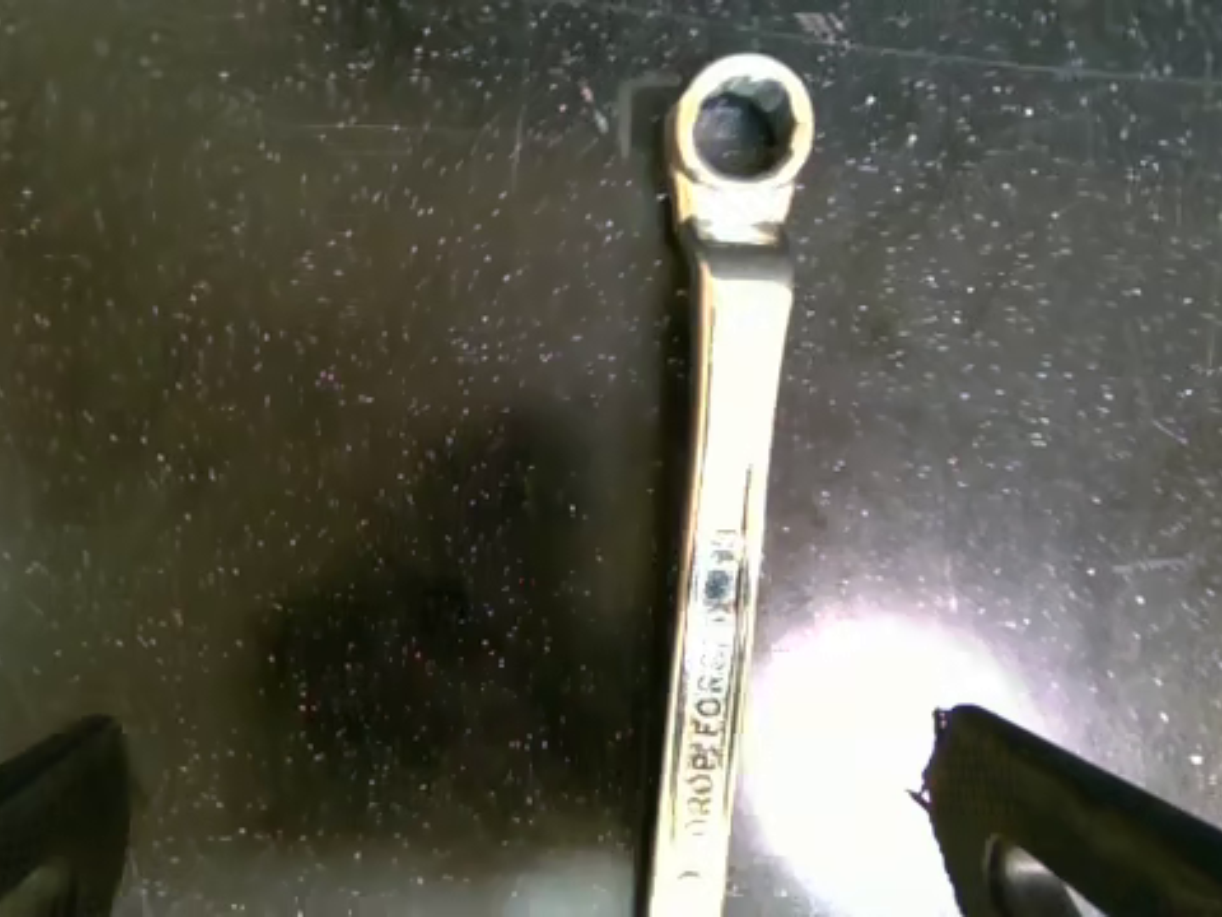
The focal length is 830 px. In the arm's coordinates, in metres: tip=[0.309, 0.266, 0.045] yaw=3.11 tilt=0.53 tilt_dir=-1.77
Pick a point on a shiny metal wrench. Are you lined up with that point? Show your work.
Shiny metal wrench: pixel (742, 115)
Going straight down, the gripper lands at: (504, 693)
Offset right in the image ≈ 0.037 m
Offset up in the image ≈ 0.095 m
Image right, in the arm's axes = (cos(yaw), sin(yaw)) = (cos(3.11), sin(3.11)) = (-1.000, 0.032)
Image up, in the arm's axes = (-sin(yaw), cos(yaw)) = (-0.032, -1.000)
Move = offset right × image right + offset up × image up = 0.037 × (-1.000, 0.032) + 0.095 × (-0.032, -1.000) = (-0.040, -0.094) m
Target = tip + move = (0.309, 0.266) + (-0.040, -0.094) = (0.269, 0.172) m
Length of the move = √((-0.040)² + (-0.094)²) = 0.102 m
Lined up (within 0.02 m)? 0.102 ≥ 0.02, so no
